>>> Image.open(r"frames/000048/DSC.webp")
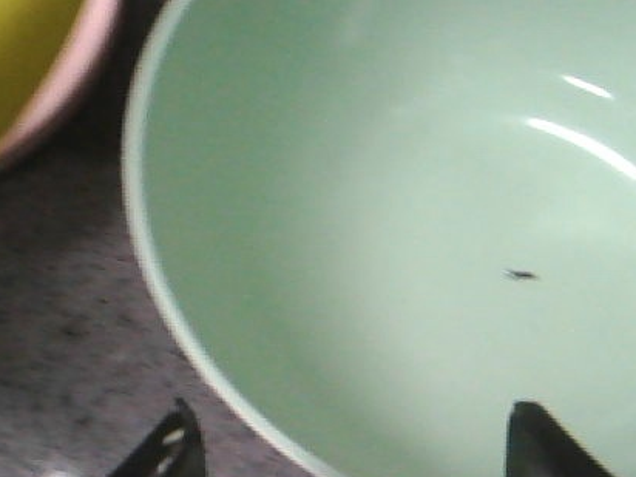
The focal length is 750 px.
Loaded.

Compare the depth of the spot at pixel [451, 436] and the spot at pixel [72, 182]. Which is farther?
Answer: spot at pixel [72, 182]
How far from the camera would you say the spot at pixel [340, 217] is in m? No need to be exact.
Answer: 0.27
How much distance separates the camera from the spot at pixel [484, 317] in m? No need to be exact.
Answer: 0.25
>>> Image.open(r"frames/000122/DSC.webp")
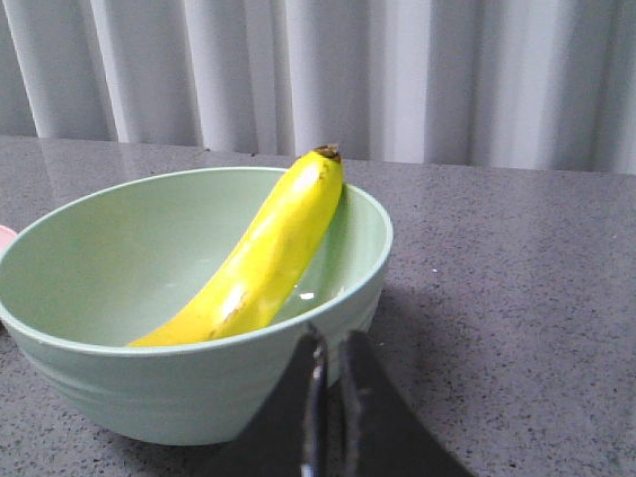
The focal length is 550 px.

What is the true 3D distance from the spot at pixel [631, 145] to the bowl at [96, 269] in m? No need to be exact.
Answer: 0.55
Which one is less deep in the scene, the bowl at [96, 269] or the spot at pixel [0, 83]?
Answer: bowl at [96, 269]
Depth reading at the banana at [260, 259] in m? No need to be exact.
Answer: 0.31
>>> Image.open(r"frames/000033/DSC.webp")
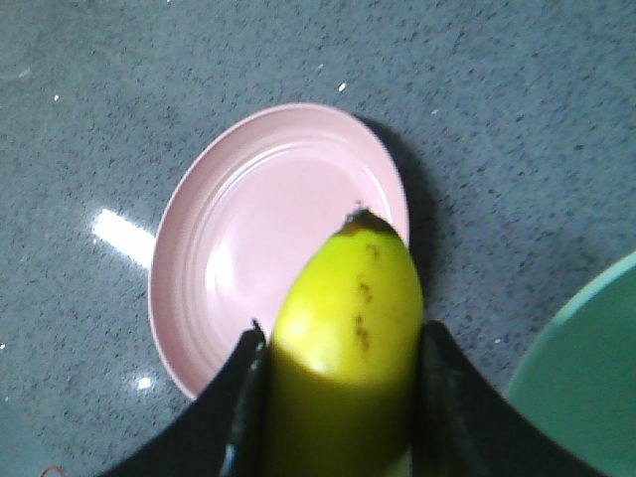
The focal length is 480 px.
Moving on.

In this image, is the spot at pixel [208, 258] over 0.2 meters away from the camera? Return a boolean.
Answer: true
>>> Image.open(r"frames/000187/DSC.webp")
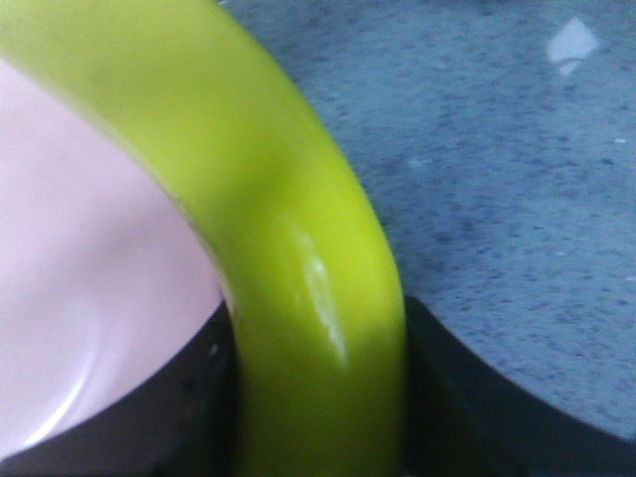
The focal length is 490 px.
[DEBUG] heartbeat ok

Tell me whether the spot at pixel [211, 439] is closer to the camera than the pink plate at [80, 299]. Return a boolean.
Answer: true
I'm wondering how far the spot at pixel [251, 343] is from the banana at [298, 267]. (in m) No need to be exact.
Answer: 0.02
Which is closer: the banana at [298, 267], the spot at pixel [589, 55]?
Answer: banana at [298, 267]
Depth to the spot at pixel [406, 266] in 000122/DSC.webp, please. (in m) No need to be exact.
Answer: 0.44
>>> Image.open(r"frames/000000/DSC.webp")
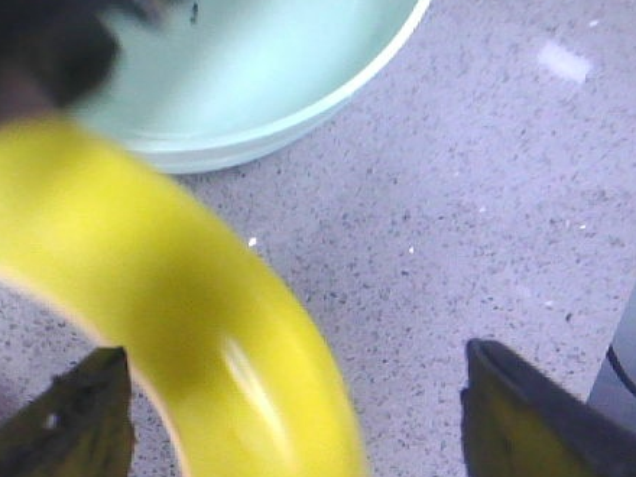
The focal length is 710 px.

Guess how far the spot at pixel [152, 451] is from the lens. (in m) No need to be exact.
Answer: 0.28
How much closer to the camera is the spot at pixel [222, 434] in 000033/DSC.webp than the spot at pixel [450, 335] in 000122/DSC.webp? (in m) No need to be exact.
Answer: 0.29
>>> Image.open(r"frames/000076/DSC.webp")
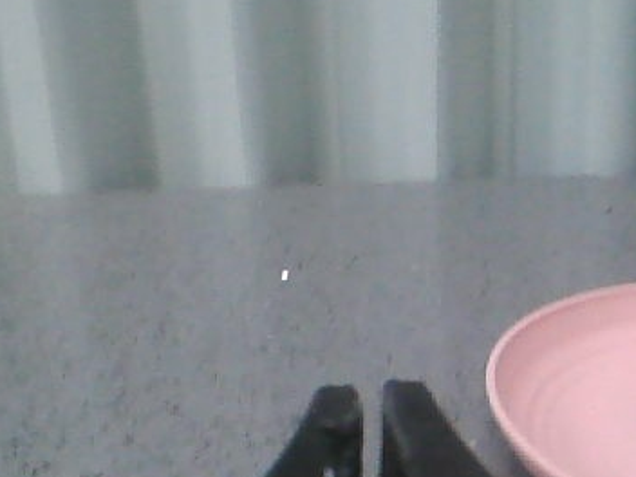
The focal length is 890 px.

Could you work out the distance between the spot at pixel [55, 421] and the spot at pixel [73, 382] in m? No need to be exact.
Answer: 0.03
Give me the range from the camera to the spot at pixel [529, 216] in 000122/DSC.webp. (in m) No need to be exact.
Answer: 0.51
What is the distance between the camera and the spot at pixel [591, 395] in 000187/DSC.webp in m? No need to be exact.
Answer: 0.21
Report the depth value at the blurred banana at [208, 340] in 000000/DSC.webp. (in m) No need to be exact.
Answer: 0.14
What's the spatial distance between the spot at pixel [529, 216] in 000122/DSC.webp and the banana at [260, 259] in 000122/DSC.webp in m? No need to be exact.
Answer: 0.30
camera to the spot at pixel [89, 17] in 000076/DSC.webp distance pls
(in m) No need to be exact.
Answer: 0.67
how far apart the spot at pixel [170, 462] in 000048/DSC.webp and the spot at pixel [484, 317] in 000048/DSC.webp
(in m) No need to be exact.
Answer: 0.17
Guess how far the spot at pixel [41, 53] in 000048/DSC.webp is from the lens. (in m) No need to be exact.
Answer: 0.21
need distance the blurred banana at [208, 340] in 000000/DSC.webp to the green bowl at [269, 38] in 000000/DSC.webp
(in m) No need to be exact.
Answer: 0.21
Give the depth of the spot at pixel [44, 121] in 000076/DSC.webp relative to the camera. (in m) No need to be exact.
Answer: 0.68
